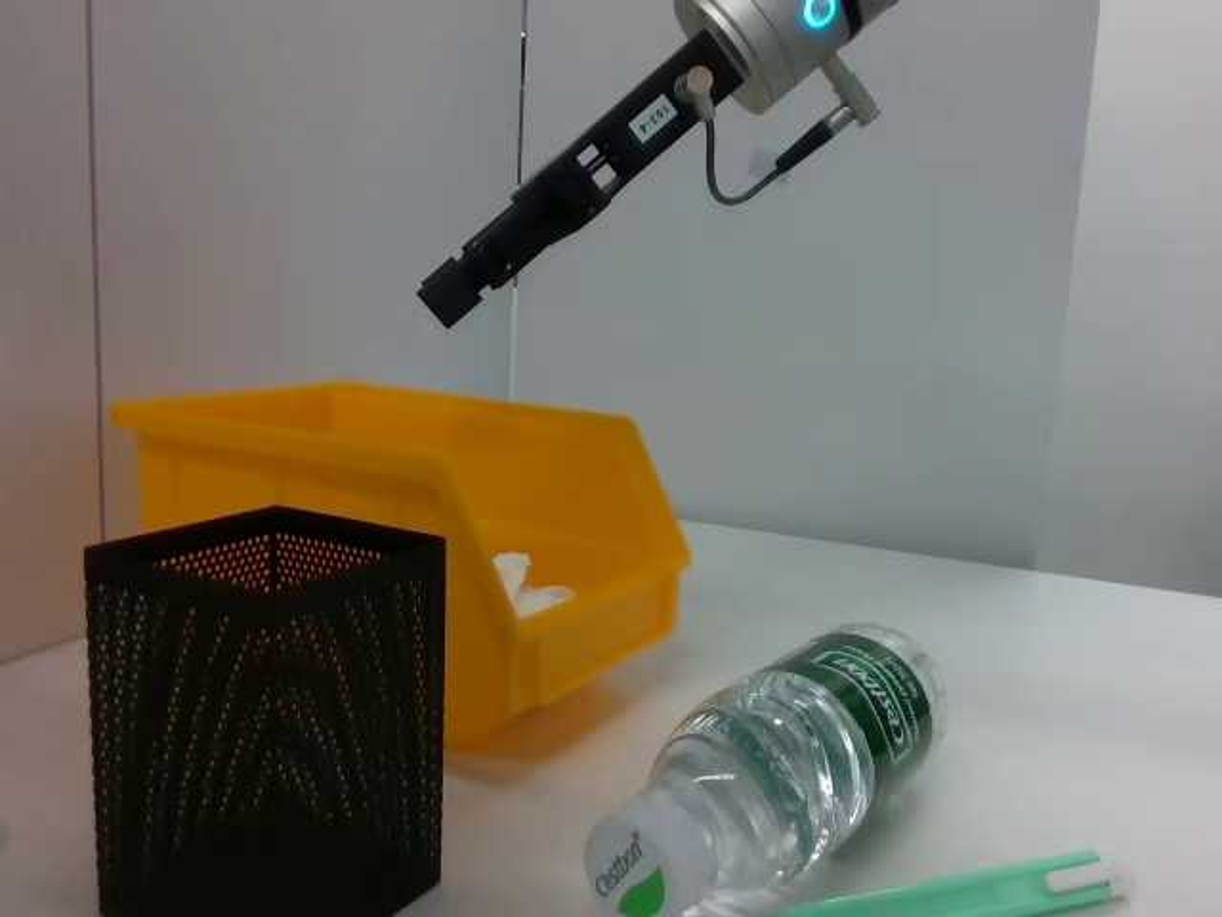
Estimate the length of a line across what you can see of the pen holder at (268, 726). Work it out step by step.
Physical span ≈ 9.7 cm
Opposite edges: (90, 712), (443, 712)
Apparent span = 443 − 90 = 353 px
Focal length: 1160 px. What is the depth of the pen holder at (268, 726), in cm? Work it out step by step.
Depth = focal length × physical span ÷ apparent span = 1160 × 9.7 ÷ 353 = 31.9 cm
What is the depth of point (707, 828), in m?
0.325
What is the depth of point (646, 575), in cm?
48.7
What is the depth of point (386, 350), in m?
0.765
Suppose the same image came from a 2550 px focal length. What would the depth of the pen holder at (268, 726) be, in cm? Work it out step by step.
Depth = focal length × physical span ÷ apparent span = 2550 × 9.7 ÷ 353 = 70.1 cm
